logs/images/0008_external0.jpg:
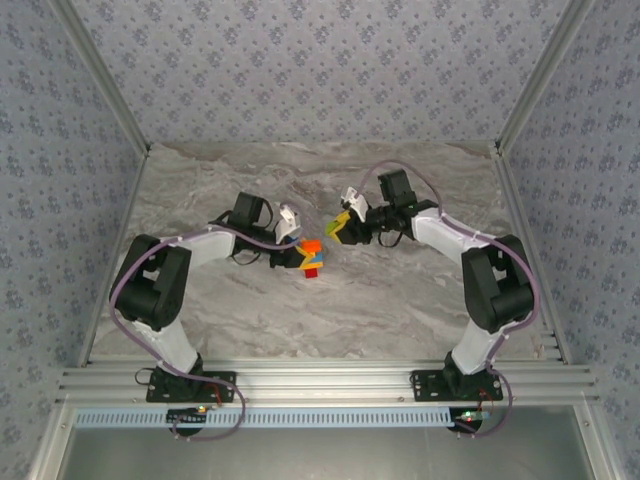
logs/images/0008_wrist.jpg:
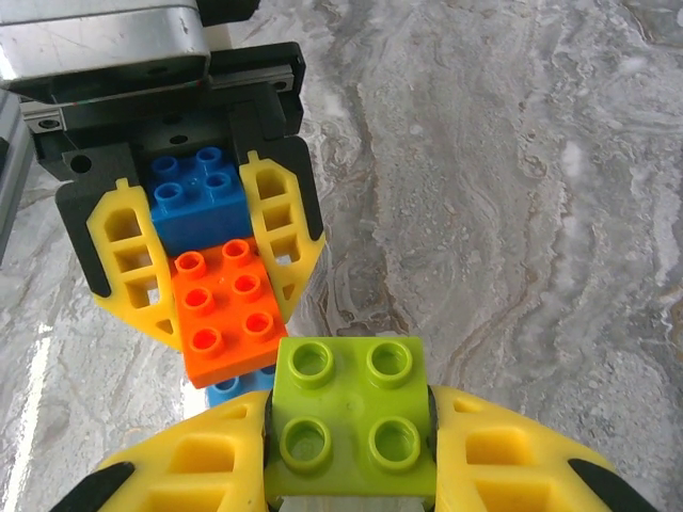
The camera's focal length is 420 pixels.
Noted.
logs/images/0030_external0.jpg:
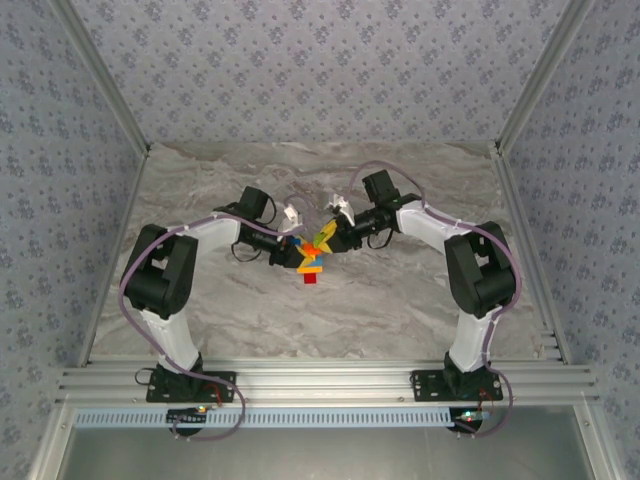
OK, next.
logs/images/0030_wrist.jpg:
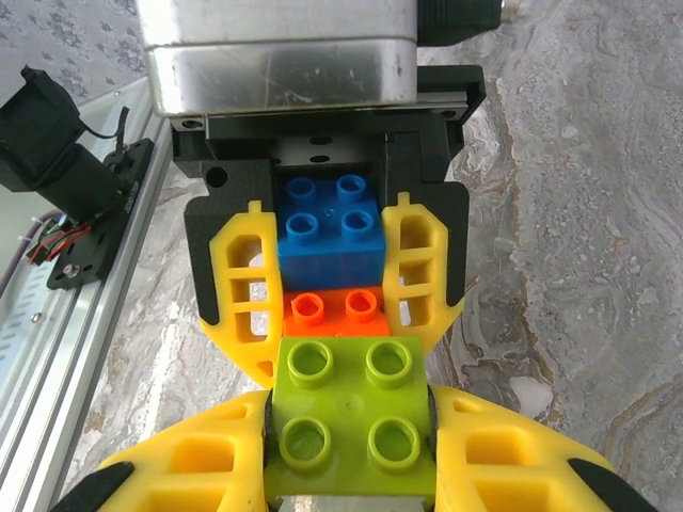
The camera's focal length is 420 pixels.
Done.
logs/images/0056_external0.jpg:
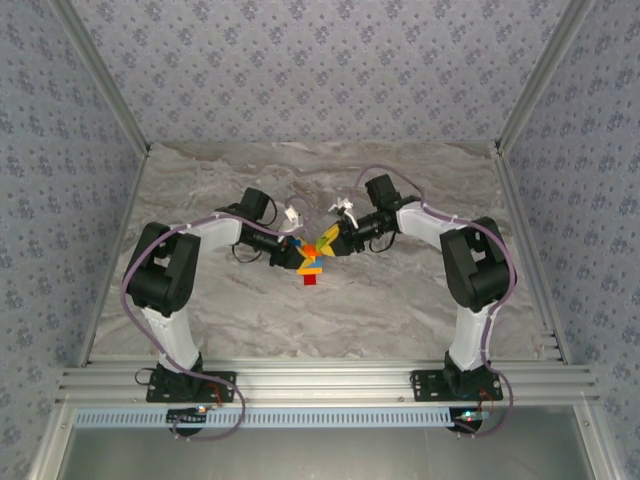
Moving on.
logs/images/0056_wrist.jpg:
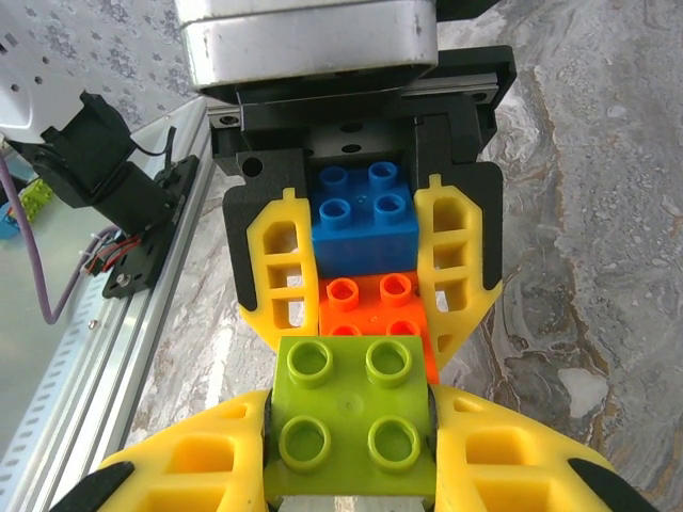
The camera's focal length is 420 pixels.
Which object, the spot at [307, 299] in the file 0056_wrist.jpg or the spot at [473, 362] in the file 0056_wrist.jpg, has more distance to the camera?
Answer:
spot at [473, 362] in the file 0056_wrist.jpg
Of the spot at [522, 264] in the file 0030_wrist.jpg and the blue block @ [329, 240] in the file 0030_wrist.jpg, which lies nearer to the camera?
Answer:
blue block @ [329, 240] in the file 0030_wrist.jpg
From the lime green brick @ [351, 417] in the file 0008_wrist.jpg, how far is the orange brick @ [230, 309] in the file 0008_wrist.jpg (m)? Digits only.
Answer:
0.069
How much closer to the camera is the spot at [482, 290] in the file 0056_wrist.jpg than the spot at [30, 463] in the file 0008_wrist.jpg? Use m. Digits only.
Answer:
0.116
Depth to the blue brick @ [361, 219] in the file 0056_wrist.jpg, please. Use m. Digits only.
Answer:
0.125
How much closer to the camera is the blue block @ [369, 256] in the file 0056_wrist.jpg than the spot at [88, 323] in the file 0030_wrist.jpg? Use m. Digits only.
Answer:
0.230
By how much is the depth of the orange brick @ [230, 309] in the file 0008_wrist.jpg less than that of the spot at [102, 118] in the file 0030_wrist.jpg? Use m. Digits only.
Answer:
0.481
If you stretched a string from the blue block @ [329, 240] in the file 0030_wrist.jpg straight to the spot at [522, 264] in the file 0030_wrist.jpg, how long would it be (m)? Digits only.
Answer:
0.155
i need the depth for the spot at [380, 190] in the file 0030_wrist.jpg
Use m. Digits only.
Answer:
0.129
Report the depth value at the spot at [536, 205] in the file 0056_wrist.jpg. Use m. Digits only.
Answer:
0.244
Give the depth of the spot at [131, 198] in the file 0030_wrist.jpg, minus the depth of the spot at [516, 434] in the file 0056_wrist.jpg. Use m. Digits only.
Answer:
0.369
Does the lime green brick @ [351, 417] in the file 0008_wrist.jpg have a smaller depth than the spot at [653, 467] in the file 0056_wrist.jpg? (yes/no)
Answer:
Yes.
